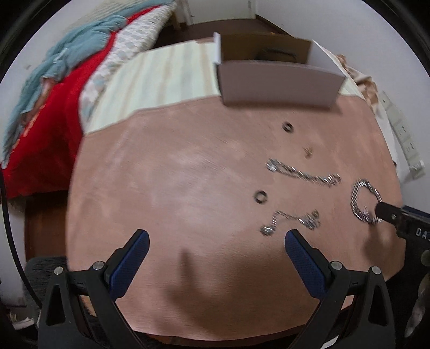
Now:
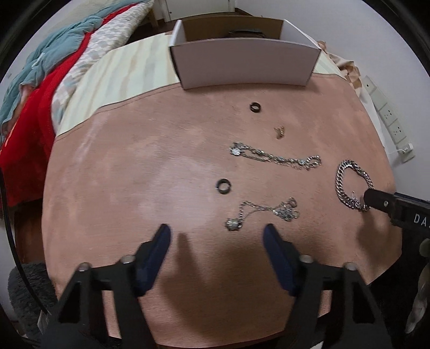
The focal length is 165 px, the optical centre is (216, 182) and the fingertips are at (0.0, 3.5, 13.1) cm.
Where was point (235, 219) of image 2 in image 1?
[269, 225]
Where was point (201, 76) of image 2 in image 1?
[241, 94]
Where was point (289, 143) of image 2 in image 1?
[315, 162]
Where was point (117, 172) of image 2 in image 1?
[157, 176]
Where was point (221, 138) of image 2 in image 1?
[258, 154]
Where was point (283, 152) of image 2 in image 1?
[310, 170]
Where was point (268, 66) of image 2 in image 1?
[300, 89]
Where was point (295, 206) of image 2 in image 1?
[317, 217]
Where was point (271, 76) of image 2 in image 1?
[301, 98]
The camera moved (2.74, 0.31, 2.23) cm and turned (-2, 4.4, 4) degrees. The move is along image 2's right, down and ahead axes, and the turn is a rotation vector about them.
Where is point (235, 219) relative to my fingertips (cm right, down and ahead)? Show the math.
Match in image 1: (269, 225)
Lens distortion: too large to triangulate
Depth ~ 14.2 cm
Right of the camera = (x - centre x) * depth / focal length = (235 - 216) * 14.2 / 165 = 1.6 cm
Down from the camera = (y - centre y) * depth / focal length = (219 - 182) * 14.2 / 165 = 3.2 cm
From the fingertips = (right, down, depth) - fingertips = (1.6, 3.2, 14.2) - (0.0, 3.5, 13.1) = (1.6, -0.3, 1.1) cm
Would the fingertips close on that exact spot? maybe
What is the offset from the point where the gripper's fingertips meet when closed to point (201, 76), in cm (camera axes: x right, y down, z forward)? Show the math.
Match in image 1: (241, 94)
Lens distortion: too large to triangulate
Depth ~ 17.4 cm
Right of the camera ~ -1.9 cm
Down from the camera ~ -13.2 cm
From the fingertips = (right, down, depth) - fingertips = (-1.9, -13.2, 17.4) - (0.0, 3.5, 13.1) = (-1.9, -16.7, 4.3) cm
Would the fingertips close on that exact spot? no
